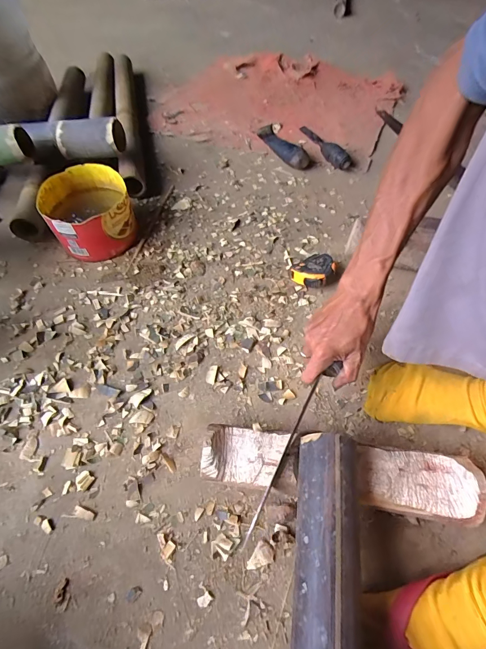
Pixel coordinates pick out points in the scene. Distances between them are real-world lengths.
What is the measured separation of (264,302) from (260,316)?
3.0cm

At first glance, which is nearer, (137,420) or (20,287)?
(137,420)

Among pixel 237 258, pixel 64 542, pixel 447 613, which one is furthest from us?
pixel 237 258

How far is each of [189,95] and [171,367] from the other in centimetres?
83.1

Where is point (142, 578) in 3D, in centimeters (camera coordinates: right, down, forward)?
(-11.0, 27.9, 37.9)

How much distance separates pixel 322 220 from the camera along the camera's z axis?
0.677 meters

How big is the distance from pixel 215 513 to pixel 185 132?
0.842 m

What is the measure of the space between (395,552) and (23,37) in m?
1.247

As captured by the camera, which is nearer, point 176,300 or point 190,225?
point 176,300

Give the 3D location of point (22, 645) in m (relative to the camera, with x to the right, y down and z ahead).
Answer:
(-0.221, 0.323, 0.346)

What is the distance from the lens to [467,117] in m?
0.316

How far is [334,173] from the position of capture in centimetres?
75.2

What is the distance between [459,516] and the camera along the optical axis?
0.370 m

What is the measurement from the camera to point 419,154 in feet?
1.096

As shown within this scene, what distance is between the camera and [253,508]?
41.6 cm

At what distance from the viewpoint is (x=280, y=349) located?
20.87 inches

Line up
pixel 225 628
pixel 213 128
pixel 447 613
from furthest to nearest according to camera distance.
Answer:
1. pixel 213 128
2. pixel 225 628
3. pixel 447 613

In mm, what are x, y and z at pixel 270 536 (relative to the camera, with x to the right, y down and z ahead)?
(32, 245, 398)

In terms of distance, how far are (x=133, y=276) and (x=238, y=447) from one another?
1.197ft

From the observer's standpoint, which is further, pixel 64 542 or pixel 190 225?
pixel 190 225

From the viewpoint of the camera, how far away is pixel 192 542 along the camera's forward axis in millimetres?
398

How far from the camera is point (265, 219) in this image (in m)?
0.684

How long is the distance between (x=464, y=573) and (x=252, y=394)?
11.59 inches
